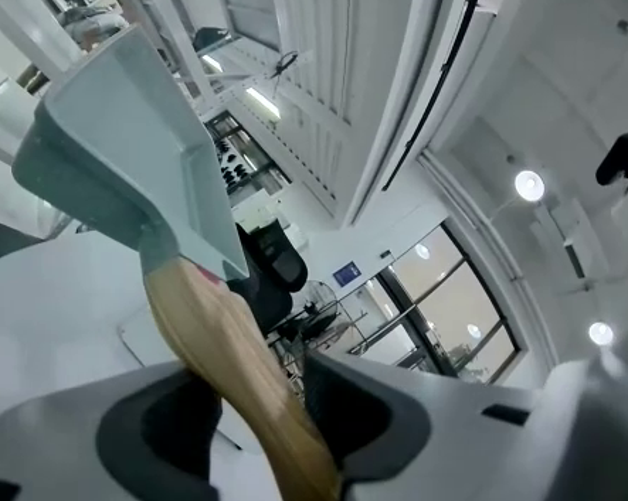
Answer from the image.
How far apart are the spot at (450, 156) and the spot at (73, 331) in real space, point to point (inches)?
About 230.0 inches.
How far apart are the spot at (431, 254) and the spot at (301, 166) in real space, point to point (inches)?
About 126.8 inches.
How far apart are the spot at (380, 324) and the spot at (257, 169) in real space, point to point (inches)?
About 164.0 inches.
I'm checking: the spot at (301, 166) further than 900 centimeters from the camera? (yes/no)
No.
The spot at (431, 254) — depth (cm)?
It's about 436.0 centimeters away.
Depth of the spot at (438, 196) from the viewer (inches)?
The spot at (438, 196) sits about 172.9 inches away.
